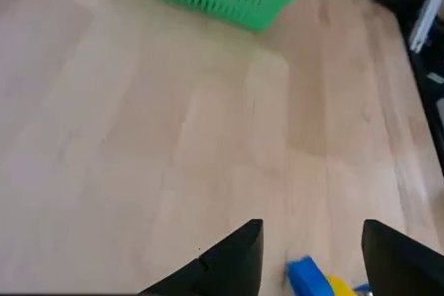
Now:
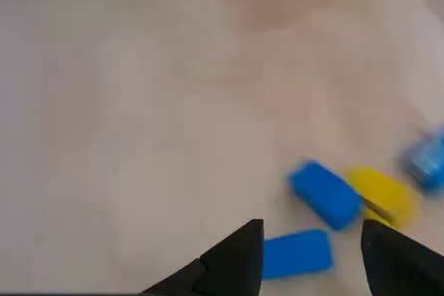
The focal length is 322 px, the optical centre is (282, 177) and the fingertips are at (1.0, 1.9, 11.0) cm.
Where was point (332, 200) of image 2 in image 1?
[316, 288]
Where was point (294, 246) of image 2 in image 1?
out of view
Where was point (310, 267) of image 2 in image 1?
out of view
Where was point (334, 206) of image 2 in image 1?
[316, 293]
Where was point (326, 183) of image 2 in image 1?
[316, 277]
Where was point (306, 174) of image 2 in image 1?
[302, 264]
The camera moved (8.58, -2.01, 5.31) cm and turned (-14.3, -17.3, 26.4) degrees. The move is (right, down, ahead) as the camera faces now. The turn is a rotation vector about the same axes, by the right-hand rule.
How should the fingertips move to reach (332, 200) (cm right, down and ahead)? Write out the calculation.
Match in image 1: (316, 288)
Lens distortion: small
With the camera's turn undone = (316, 288) rotated by (14.3, 17.3, -26.4) degrees = (445, 162)
Parallax in x = 445 - 332 = 113 px
Pixels from centre = 445 - 282 = 163 px
Depth = (focal length · move right - pixels from centre · move ahead) / parallax = (322 · 8.58 - 163 · 5.31) / 113 = (2762.76 - 865.53) / 113 = 1897.23 / 113 = 16.8 cm
Right of the camera = (x - centre x) · depth / focal length = (332 - 282) · 16.8 / 322 = 2.6 cm
Down from the camera = (y - centre y) · depth / focal length = (200 - 177) · 16.8 / 322 = 1.2 cm
Offset = (right, down, depth) - fingertips = (2.6, 1.2, 16.8) - (1.0, 1.9, 11.0) = (1.6, -0.7, 5.8) cm
Is that point where the fingertips would close? no
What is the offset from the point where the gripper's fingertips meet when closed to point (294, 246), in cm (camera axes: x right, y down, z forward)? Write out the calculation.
Match in image 1: out of view, so can't triangulate
Depth by eye ≈ 15.3 cm
Right of the camera = (x - centre x) · depth / focal length = (294 - 282) · 15.3 / 322 = 0.6 cm
Down from the camera = (y - centre y) · depth / focal length = (246 - 177) · 15.3 / 322 = 3.3 cm
Offset = (right, down, depth) - fingertips = (0.6, 3.3, 15.3) - (1.0, 1.9, 11.0) = (-0.4, 1.4, 4.3) cm
Is that point where the fingertips would close? no
